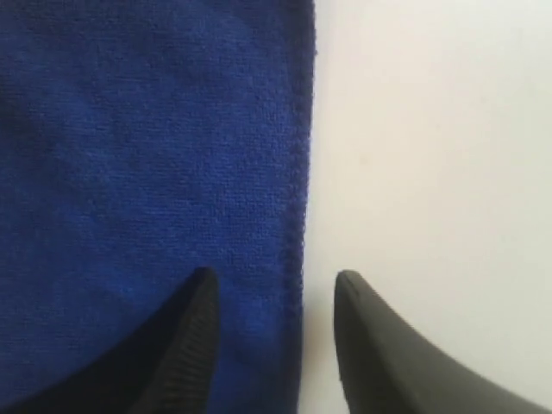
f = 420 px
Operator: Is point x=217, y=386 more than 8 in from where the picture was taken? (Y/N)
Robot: N
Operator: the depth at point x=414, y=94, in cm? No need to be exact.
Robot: 14 cm
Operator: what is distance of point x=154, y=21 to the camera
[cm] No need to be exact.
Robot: 13 cm
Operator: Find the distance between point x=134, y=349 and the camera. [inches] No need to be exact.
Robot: 3 in
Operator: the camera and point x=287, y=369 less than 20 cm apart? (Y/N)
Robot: Y
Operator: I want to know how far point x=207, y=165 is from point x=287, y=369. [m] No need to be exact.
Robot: 0.07 m
